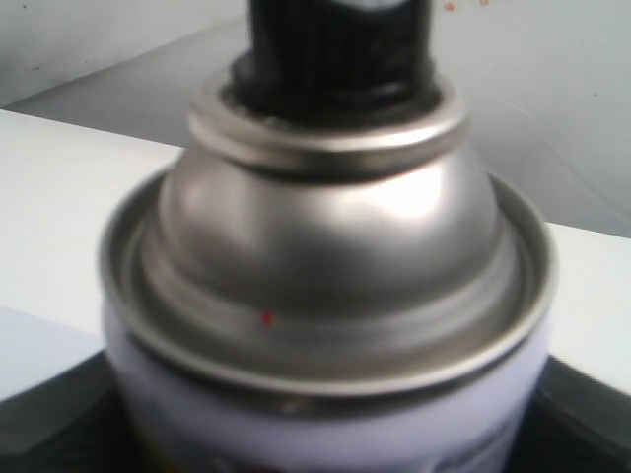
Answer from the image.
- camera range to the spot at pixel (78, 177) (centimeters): 37.3
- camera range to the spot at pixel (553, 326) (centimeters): 25.8
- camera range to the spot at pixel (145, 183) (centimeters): 34.5
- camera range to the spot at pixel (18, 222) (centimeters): 32.5
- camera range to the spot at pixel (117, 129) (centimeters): 55.9
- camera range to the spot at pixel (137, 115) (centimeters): 53.6
